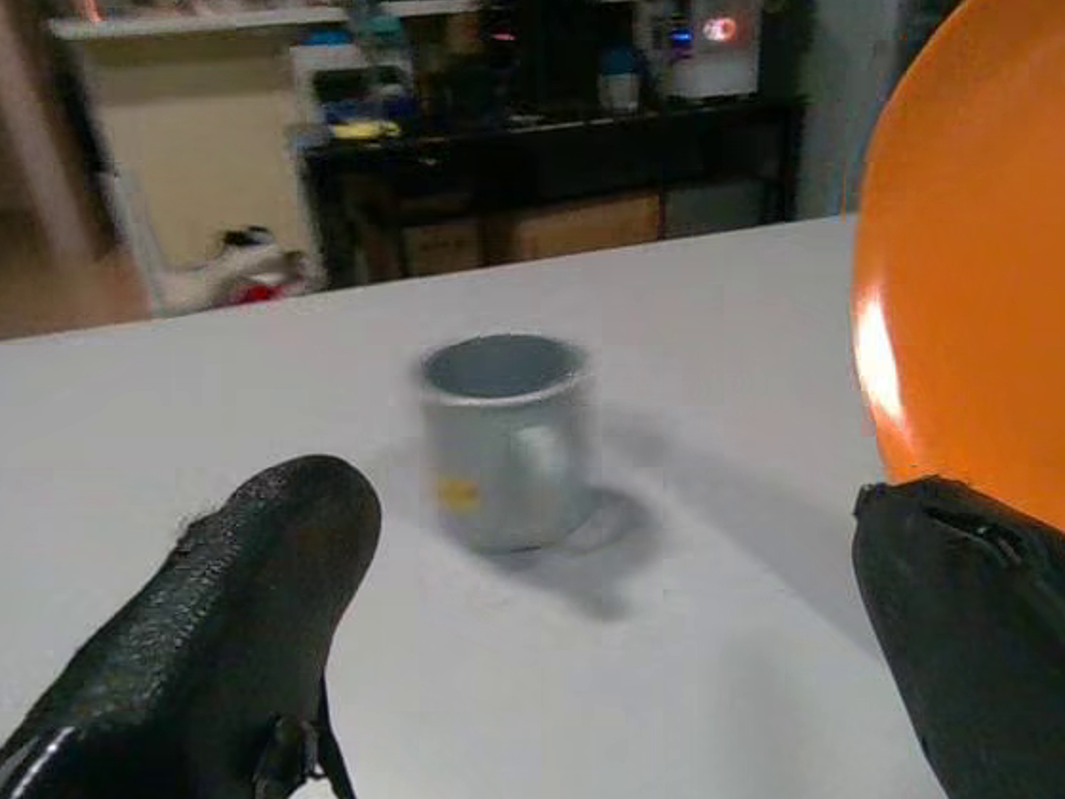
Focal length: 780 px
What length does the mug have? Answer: 4.2 inches.
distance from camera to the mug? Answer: 12.6 inches.
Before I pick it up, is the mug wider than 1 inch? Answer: Yep.
